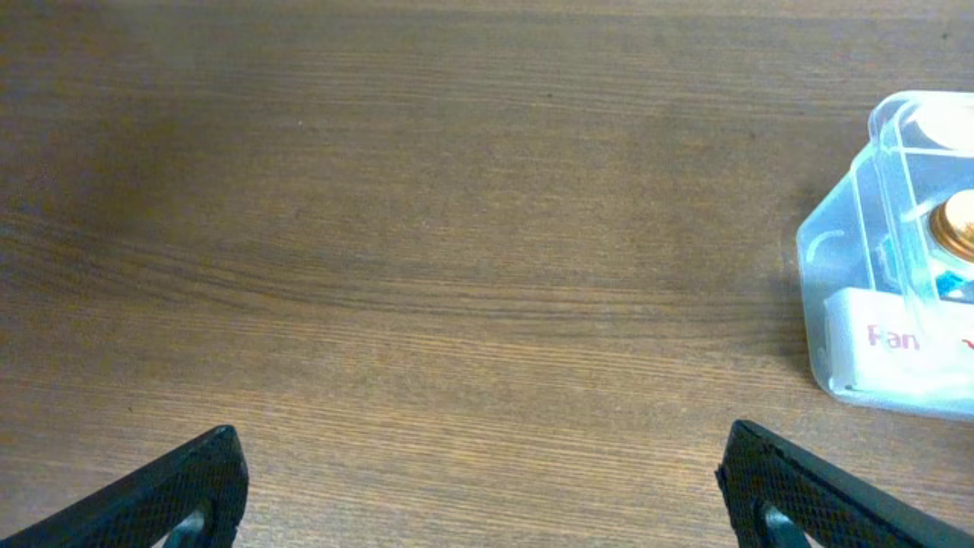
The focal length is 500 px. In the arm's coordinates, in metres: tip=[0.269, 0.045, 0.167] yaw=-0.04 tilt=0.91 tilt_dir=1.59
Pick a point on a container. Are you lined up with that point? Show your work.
Container: at (921, 288)
Going straight down, the gripper lands at: (510, 490)
Offset right in the image ~ 0.164 m
Offset up in the image ~ 0.069 m
Image right, in the arm's axes = (cos(yaw), sin(yaw)) = (cos(-0.04), sin(-0.04)) = (0.999, -0.040)
Image up, in the arm's axes = (-sin(yaw), cos(yaw)) = (0.040, 0.999)
Move = offset right * image right + offset up * image up = 0.164 * (0.999, -0.040) + 0.069 * (0.040, 0.999) = (0.167, 0.062) m
Target = tip + move = (0.269, 0.045) + (0.167, 0.062) = (0.436, 0.107) m
Distance to move = sqrt(0.167**2 + 0.062**2) = 0.178 m
Lined up (within 0.02 m)? 0.178 >= 0.02, so no
